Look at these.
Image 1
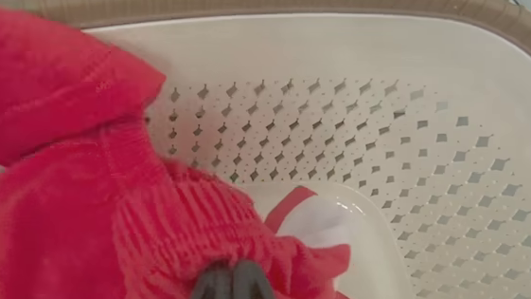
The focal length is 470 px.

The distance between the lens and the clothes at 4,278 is 11.5 centimeters.
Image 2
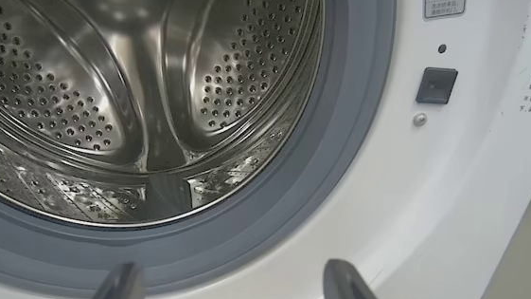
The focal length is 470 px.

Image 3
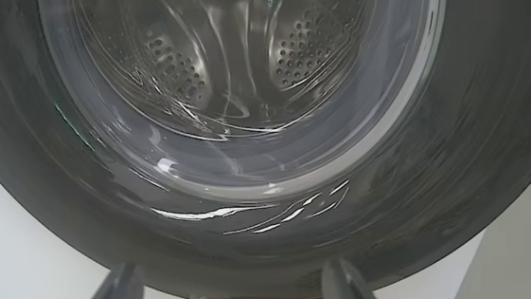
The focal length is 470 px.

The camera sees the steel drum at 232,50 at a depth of 43.3 centimeters.
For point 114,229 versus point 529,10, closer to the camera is point 529,10.
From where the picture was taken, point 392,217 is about 42.9 centimeters away.
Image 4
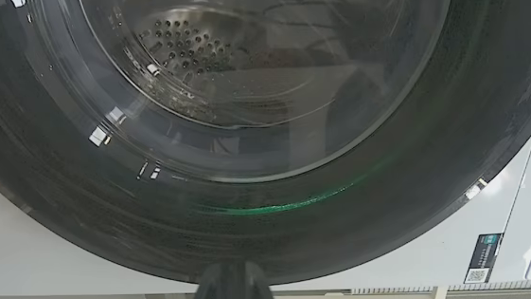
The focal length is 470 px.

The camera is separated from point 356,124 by 38.0 centimeters.
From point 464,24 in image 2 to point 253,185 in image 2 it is 16.9 centimeters.
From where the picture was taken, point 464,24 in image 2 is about 28.3 centimeters away.
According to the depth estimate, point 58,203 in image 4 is 37.6 centimeters from the camera.
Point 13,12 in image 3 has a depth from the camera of 36.0 centimeters.
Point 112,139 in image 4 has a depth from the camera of 38.0 centimeters.
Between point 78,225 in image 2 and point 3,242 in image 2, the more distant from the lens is point 78,225 in image 2.
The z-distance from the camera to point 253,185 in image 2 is 34.3 centimeters.
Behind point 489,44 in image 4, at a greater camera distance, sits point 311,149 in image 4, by 6.2 centimeters.
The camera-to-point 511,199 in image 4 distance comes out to 43.1 centimeters.
